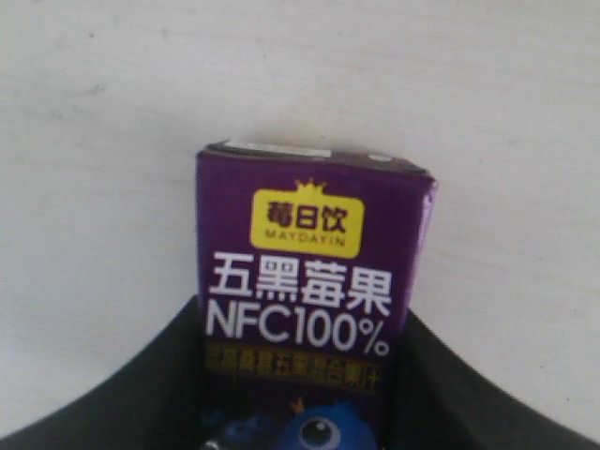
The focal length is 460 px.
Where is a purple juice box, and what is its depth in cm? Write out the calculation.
Location: (311, 233)
Opposite edges: (199, 295), (409, 295)
Span in pixels = 409 - 199 = 210 px
Real span ~ 4.2 cm
Distance from the camera = focal length * real span / span in pixels = 460 * 4.2 / 210 = 9.2 cm
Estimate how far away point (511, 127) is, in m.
0.112
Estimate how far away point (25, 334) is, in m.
0.146
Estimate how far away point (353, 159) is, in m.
0.099
